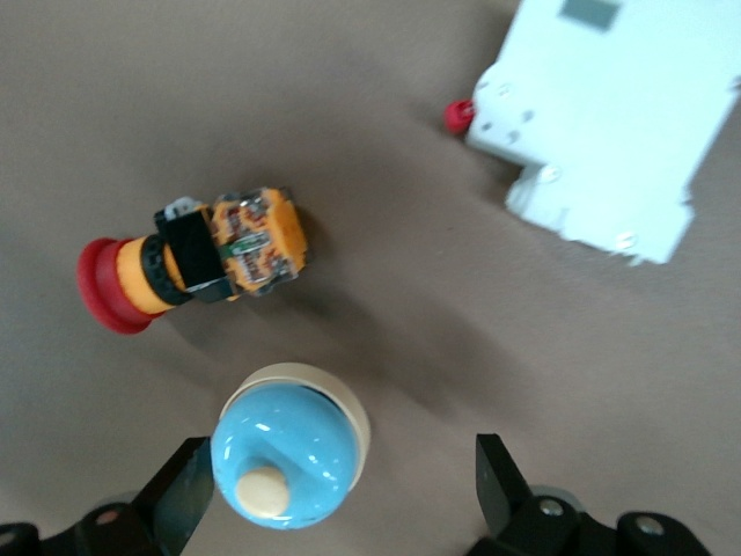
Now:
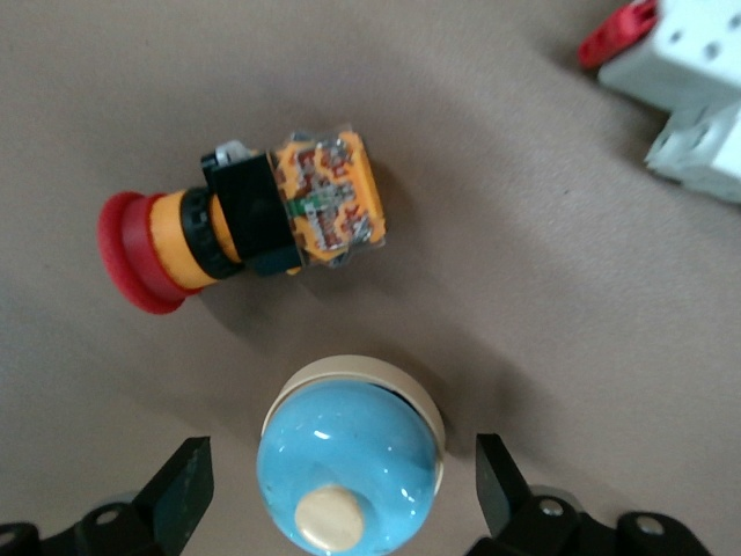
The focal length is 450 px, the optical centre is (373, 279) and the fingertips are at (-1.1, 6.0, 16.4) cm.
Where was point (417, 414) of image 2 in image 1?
[339, 410]
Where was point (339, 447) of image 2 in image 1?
[274, 437]
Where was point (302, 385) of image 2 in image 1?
[250, 387]
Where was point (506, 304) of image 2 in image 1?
[413, 317]
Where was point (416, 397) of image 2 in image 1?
[339, 396]
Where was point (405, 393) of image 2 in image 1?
[330, 393]
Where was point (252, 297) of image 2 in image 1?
[207, 316]
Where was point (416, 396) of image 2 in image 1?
[339, 395]
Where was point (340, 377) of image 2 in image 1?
[278, 380]
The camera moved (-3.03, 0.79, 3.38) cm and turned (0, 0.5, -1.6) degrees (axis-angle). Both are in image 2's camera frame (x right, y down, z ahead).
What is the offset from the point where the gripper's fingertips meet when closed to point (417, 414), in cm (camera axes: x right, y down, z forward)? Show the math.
Same point in image 1: (339, 410)
Lens distortion: small
Without the rotation = (339, 410) rotated by (0, -0.5, 1.6) degrees = (331, 409)
Parallax in x = 331 - 417 = -86 px
Pixels from centre = 331 - 373 = -42 px
Depth = (focal length * move right - pixels from centre * move ahead) / parallax = (450 * (-3.03) - (-42) * 3.38) / (-86) = (-1363.5 - (-141.96)) / (-86) = -1221.54 / (-86) = 14.2 cm
Right of the camera = (x - centre x) * depth / focal length = (417 - 373) * 14.2 / 450 = 1.4 cm
Down from the camera = (y - centre y) * depth / focal length = (414 - 279) * 14.2 / 450 = 4.3 cm
Offset = (right, down, depth) - fingertips = (1.4, 4.3, 14.2) - (-1.1, 6.0, 16.4) = (2.5, -1.7, -2.2) cm
Would the fingertips close on that exact spot? no
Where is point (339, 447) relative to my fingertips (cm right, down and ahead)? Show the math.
Same point in image 1: (274, 437)
Lens distortion: small
Without the rotation = (274, 437) rotated by (0, -0.5, 1.6) degrees = (265, 434)
Parallax in x = 265 - 339 = -74 px
Pixels from centre = 265 - 373 = -108 px
Depth = (focal length * move right - pixels from centre * move ahead) / parallax = (450 * (-3.03) - (-108) * 3.38) / (-74) = (-1363.5 - (-365.04)) / (-74) = -998.46 / (-74) = 13.5 cm
Right of the camera = (x - centre x) * depth / focal length = (339 - 373) * 13.5 / 450 = -1.0 cm
Down from the camera = (y - centre y) * depth / focal length = (447 - 279) * 13.5 / 450 = 5.0 cm
Offset = (right, down, depth) - fingertips = (-1.0, 5.0, 13.5) - (-1.1, 6.0, 16.4) = (0.1, -1.0, -2.9) cm
Would the fingertips close on that exact spot? maybe
